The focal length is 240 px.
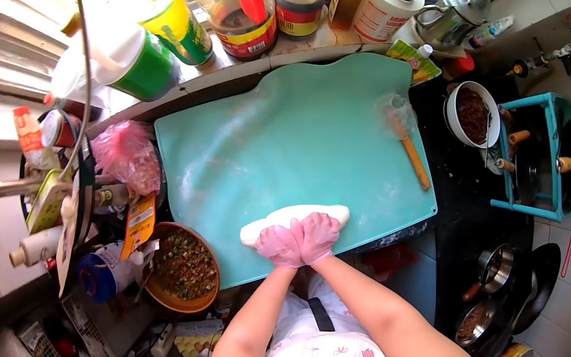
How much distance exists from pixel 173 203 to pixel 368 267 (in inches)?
44.79

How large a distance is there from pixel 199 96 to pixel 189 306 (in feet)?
1.774

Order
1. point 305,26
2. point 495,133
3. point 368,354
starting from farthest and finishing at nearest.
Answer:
point 495,133, point 305,26, point 368,354

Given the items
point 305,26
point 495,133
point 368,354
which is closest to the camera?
point 368,354

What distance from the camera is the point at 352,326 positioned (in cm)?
41.2

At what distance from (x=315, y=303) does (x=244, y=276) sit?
19.8 centimetres

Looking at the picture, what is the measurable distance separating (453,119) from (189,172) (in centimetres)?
66.7

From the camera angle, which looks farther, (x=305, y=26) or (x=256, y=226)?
(x=256, y=226)

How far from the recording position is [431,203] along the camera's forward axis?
22.75 inches

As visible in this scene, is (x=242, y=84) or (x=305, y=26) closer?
(x=305, y=26)

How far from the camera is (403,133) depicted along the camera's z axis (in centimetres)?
54.9

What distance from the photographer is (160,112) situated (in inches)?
20.58

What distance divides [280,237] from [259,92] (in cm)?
33.2

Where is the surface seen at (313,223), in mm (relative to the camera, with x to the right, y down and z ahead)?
(59, 93, 485)

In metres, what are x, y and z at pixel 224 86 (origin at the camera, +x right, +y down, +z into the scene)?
(-0.147, -0.222, 0.524)

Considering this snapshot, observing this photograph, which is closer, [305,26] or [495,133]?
[305,26]

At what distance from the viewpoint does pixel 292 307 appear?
62.4 centimetres

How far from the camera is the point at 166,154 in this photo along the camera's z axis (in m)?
0.554

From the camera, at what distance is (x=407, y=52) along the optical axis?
40.1 cm

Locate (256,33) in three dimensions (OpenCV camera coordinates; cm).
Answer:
(-5.1, -24.5, 34.2)

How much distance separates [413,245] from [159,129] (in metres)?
0.957

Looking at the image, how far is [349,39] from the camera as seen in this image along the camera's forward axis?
1.432ft

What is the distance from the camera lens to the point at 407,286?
809mm
